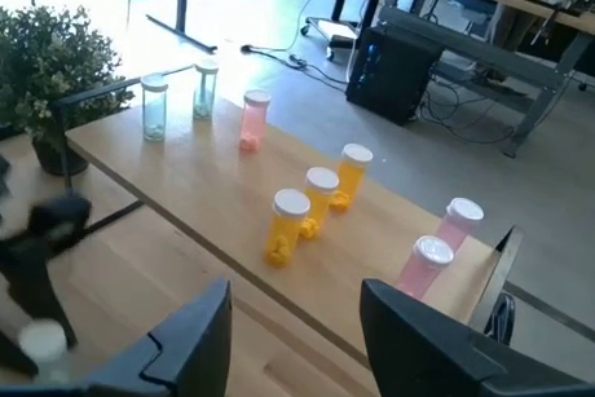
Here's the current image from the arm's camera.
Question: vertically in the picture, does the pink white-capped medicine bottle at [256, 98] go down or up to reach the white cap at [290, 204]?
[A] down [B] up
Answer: A

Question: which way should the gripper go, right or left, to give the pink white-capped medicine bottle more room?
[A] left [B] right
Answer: B

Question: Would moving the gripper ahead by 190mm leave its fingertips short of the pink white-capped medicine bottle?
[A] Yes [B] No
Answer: A

